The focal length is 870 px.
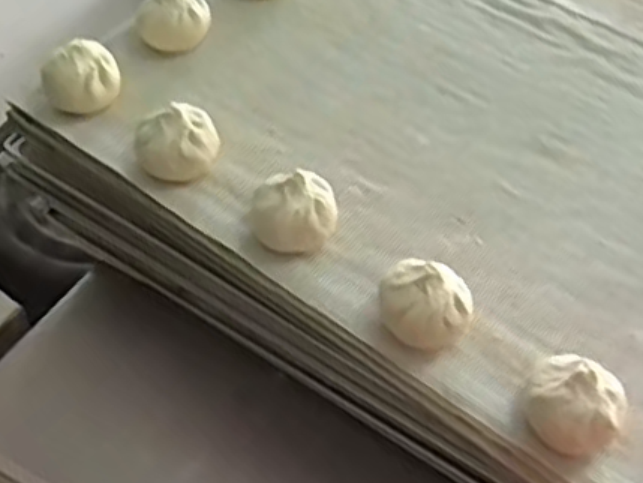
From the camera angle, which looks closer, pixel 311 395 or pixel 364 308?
pixel 364 308

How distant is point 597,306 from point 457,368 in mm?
105

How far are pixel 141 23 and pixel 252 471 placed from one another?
35.2 cm

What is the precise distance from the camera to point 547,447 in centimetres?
49.5

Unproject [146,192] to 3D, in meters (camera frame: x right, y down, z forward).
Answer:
(-0.121, -0.034, 0.604)

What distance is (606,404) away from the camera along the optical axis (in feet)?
1.560

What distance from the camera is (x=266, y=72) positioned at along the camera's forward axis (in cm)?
67.2

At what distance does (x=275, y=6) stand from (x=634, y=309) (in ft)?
1.246

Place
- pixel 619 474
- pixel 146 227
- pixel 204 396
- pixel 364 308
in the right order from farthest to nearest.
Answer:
pixel 204 396 → pixel 146 227 → pixel 364 308 → pixel 619 474

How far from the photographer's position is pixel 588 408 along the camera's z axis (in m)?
0.474

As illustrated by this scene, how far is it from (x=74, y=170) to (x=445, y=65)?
0.989ft

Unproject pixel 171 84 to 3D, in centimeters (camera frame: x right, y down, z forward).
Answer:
(-11.7, -12.2, 67.3)

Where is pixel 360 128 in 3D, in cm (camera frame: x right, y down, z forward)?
(2.9, -8.4, 63.9)

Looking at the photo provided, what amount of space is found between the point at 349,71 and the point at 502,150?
13.7 centimetres

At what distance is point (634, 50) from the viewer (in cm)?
71.0

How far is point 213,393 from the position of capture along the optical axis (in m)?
0.687

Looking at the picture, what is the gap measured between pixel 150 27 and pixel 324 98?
15.0 centimetres

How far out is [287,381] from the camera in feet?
2.235

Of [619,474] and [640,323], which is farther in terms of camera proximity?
[640,323]

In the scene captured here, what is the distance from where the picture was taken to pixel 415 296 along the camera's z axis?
1.673 feet

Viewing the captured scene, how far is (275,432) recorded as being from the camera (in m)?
0.665

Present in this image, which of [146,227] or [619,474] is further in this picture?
[146,227]

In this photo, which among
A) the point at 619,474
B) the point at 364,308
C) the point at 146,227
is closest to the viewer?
the point at 619,474
